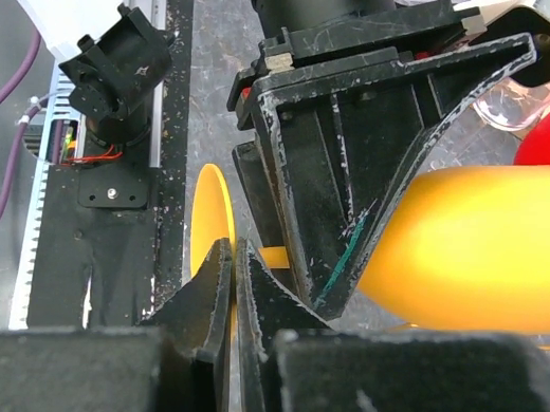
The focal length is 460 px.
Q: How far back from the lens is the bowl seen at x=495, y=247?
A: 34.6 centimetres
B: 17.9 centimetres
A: B
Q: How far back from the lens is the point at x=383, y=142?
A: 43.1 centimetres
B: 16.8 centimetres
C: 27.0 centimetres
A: B
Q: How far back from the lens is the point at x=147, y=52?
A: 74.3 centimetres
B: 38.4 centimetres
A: B
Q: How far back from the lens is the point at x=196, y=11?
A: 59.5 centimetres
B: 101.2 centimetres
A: A
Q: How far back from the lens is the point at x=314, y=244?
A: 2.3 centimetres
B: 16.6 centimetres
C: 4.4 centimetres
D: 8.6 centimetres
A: B
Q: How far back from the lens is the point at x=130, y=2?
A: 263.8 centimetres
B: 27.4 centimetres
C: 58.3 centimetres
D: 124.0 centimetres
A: C
